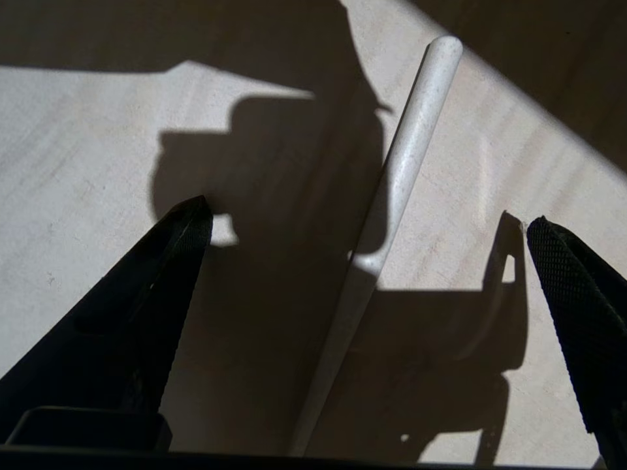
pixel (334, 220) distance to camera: 129 millimeters
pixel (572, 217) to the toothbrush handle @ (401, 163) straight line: 63 millimeters
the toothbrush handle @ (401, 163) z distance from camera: 125 millimeters
